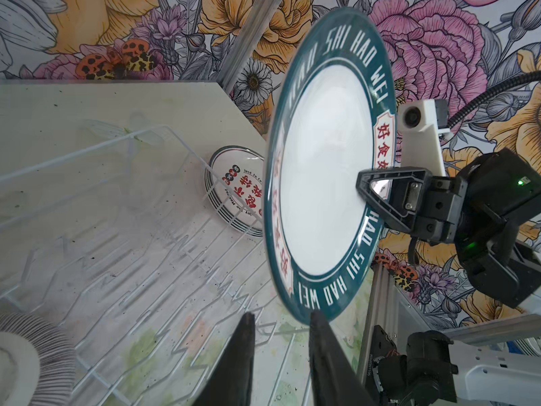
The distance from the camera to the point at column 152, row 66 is 20.6 inches.
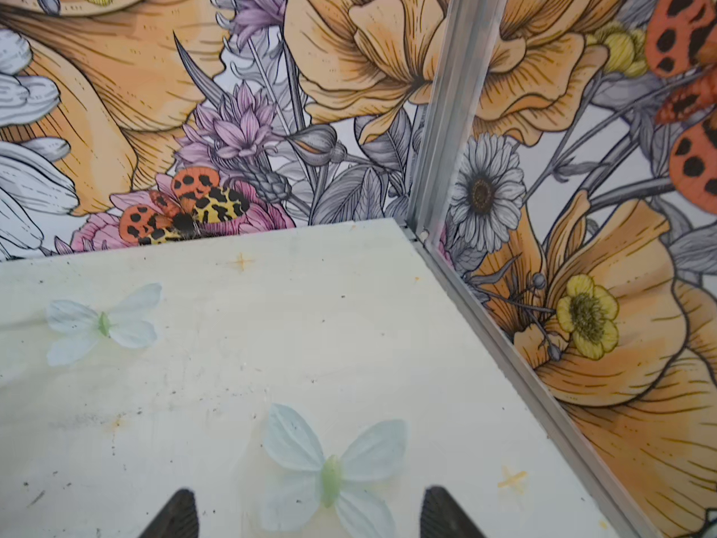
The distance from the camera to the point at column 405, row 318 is 14.6 inches.
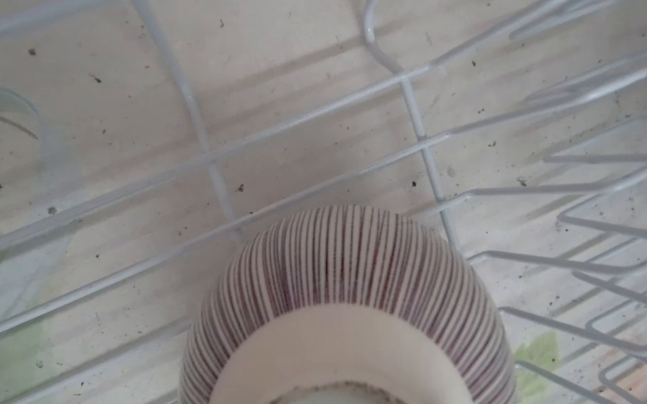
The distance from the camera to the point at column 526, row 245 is 8.1 inches.
